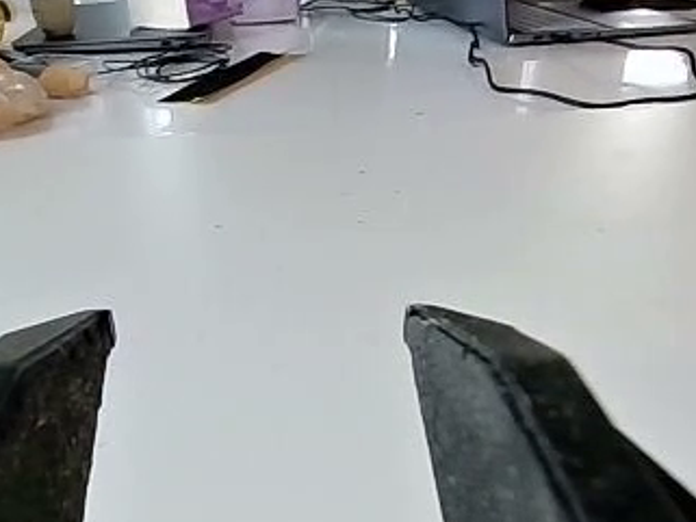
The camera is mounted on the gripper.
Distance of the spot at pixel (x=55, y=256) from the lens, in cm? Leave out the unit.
34.3
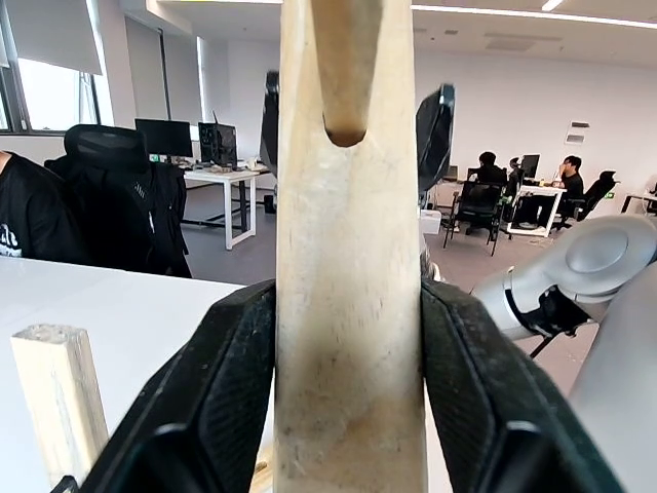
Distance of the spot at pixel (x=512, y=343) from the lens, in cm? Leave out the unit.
6.2
